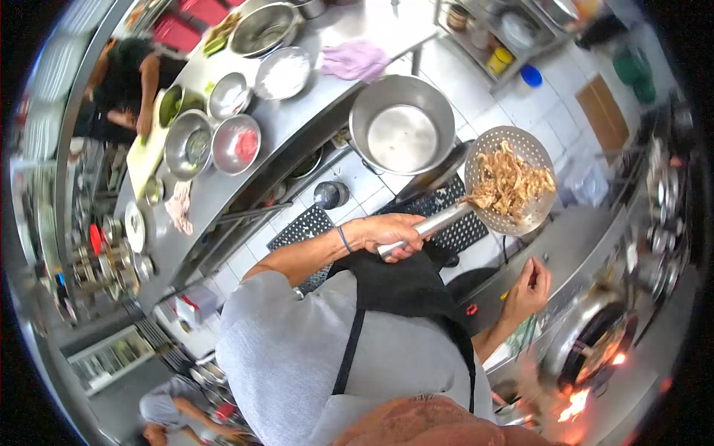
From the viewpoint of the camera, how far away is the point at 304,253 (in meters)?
0.413

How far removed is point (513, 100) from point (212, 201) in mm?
1741

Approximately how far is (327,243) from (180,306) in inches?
78.02

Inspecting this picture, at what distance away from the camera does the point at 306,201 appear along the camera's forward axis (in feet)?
4.809

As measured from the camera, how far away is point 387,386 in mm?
160

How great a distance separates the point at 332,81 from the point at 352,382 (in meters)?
0.629

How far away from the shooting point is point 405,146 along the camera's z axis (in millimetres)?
1014

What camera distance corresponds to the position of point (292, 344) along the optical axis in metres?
0.171

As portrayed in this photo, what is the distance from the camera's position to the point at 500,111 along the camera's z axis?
1.163m

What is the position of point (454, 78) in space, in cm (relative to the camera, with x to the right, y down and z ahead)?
(68.5, -92.9, 124.8)

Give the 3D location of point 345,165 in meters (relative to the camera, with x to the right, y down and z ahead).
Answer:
(-0.050, -0.296, 1.353)

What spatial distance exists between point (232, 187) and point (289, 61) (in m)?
0.430

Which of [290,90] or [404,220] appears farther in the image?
[290,90]

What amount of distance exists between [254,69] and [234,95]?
0.122 metres

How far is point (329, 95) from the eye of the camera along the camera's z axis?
1.801 feet

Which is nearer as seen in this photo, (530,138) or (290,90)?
(530,138)

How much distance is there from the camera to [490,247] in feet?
4.013

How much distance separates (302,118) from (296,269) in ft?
1.330

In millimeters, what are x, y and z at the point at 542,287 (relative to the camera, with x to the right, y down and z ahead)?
(319, 122, 275)

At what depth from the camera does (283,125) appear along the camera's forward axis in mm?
598
